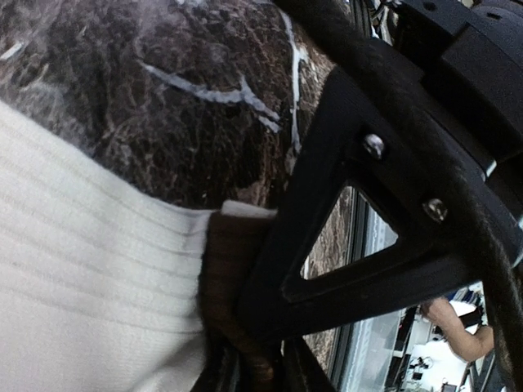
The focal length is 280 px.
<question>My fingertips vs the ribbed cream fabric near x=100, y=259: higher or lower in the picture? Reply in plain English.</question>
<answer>The fingertips are lower in the picture.</answer>
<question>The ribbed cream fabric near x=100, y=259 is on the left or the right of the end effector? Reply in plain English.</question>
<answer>Relative to the gripper, the ribbed cream fabric is on the left.</answer>
